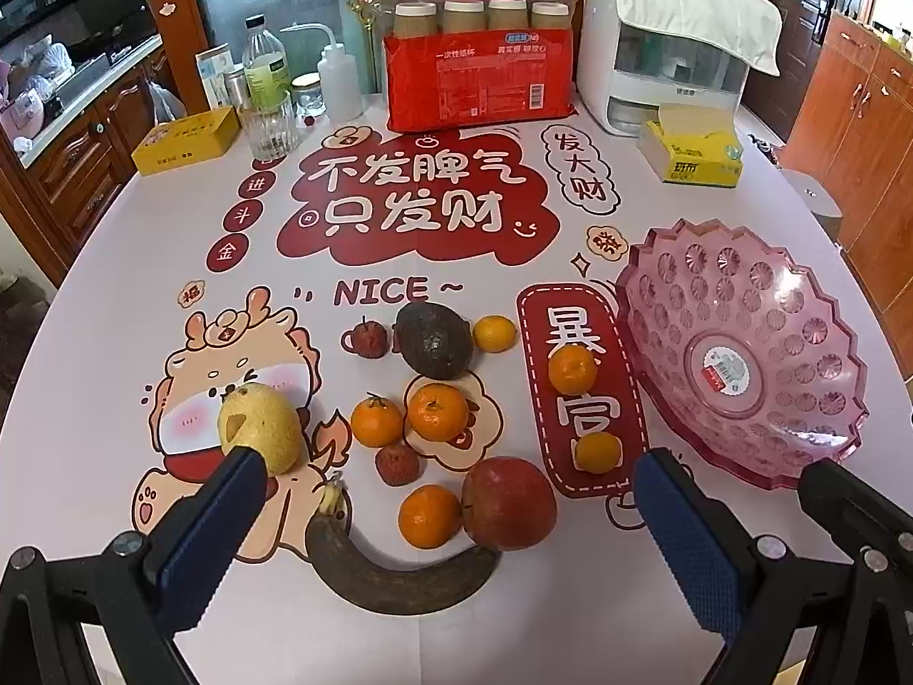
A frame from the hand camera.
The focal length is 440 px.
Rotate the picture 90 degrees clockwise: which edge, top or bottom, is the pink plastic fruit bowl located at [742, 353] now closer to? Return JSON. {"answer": "bottom"}
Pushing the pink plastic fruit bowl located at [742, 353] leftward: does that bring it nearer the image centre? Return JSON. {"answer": "yes"}
